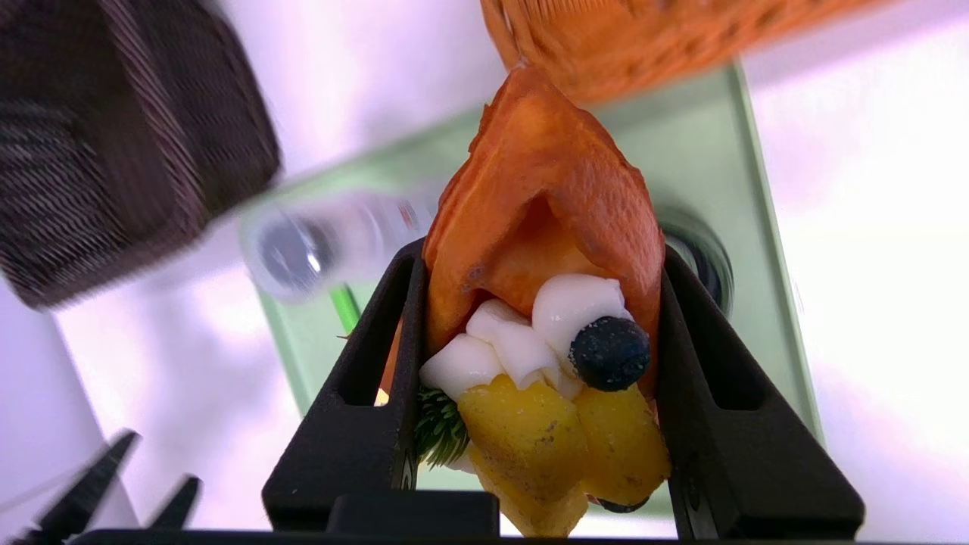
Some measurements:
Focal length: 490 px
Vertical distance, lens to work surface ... 281 mm
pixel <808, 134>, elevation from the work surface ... 0 mm
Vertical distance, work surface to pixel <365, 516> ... 239 mm
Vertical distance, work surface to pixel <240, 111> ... 36 mm
